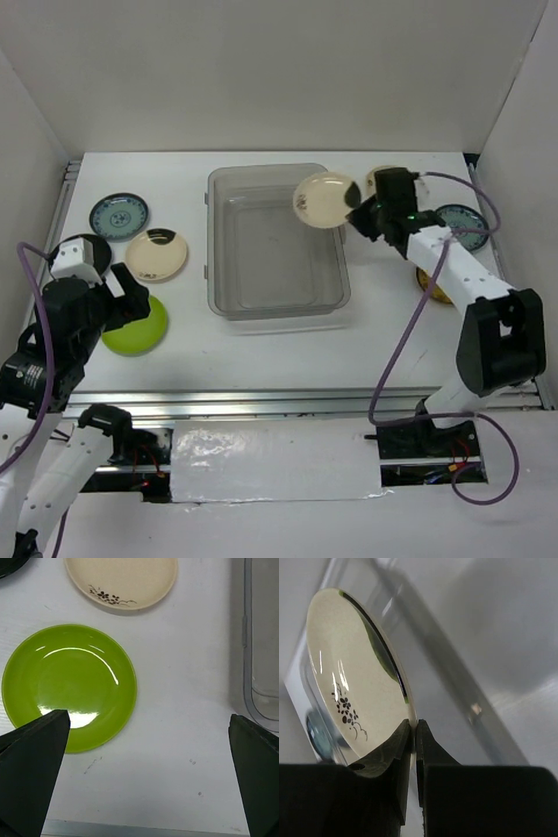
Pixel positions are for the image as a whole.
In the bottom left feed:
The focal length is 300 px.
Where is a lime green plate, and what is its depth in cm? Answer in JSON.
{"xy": [70, 685], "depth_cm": 35.7}
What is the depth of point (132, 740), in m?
0.37
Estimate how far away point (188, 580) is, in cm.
42.8
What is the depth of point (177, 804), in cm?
36.8
